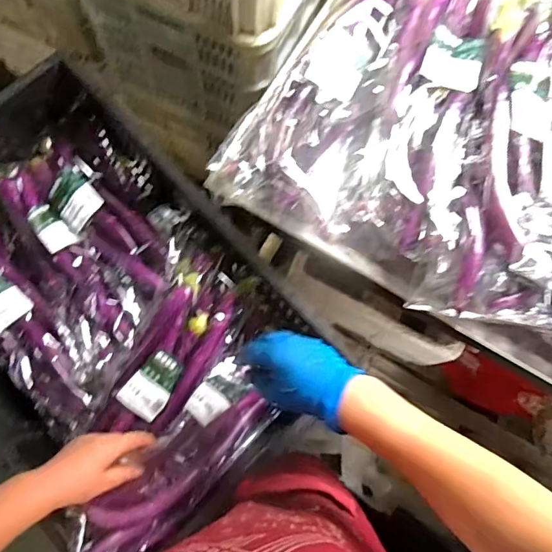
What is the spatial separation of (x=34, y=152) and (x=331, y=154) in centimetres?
47.6

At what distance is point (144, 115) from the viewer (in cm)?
114.1

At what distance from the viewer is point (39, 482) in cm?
45.5

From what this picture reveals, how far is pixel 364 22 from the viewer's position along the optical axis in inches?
23.23

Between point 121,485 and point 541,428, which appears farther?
point 541,428

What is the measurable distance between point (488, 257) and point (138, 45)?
2.580 feet

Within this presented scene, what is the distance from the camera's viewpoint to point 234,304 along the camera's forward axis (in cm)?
62.4

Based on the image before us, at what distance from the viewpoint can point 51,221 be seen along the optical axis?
664mm

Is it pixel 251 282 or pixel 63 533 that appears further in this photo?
pixel 251 282

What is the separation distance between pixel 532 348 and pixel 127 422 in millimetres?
516

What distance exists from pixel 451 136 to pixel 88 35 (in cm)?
83.0

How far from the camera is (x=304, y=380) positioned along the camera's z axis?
16.74 inches

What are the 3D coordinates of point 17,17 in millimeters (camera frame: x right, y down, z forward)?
(-587, -586, 1044)

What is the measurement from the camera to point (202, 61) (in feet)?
2.86

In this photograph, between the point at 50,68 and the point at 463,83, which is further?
the point at 50,68

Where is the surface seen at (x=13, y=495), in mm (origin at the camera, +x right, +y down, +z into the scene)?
(-254, 213, 432)

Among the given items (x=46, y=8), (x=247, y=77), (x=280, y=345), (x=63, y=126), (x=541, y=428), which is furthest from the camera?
(x=541, y=428)

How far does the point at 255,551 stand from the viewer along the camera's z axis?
0.31 metres

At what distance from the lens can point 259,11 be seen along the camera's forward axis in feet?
2.33

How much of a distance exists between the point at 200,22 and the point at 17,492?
0.72 meters

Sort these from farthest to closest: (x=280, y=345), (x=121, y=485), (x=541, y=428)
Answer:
(x=541, y=428) → (x=121, y=485) → (x=280, y=345)

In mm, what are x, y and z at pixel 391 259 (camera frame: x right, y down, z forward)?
(136, -19, 569)

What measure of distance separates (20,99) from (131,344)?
1.223ft
